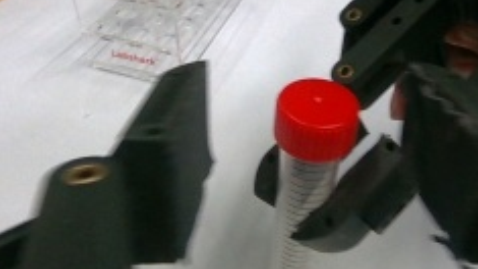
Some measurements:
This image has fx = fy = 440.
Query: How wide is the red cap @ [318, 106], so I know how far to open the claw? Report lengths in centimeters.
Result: About 2.0 centimeters, judging by the image.
